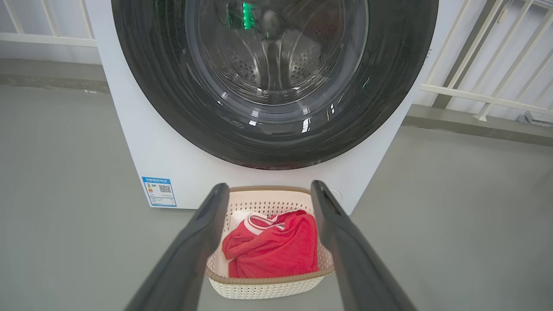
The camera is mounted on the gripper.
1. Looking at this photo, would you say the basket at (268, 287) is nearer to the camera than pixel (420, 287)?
Yes
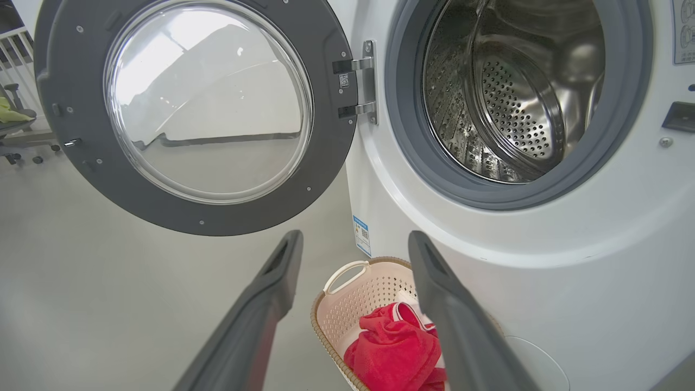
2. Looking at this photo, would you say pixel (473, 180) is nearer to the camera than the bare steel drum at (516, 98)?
Yes
